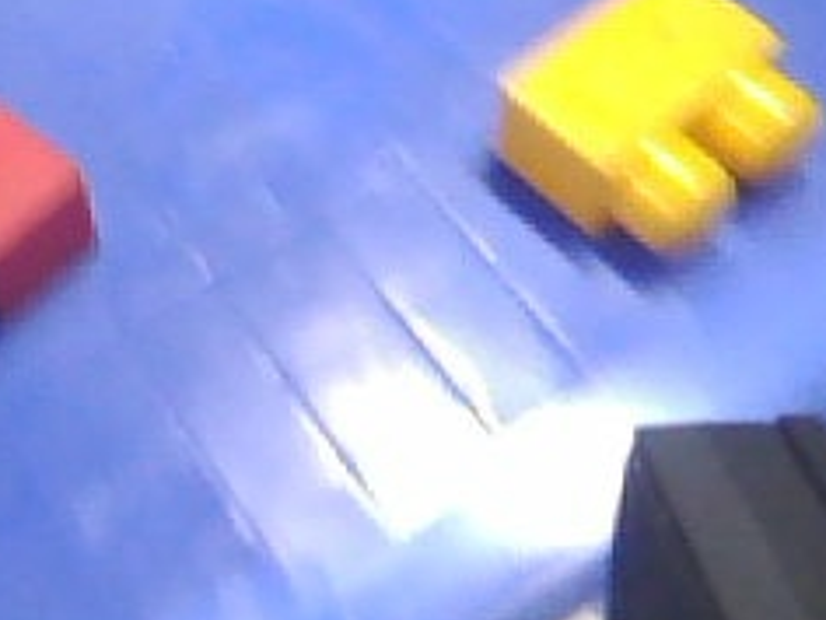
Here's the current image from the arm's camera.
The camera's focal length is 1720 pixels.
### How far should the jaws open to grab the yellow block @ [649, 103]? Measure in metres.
0.067m

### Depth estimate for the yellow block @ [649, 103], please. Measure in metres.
0.415m

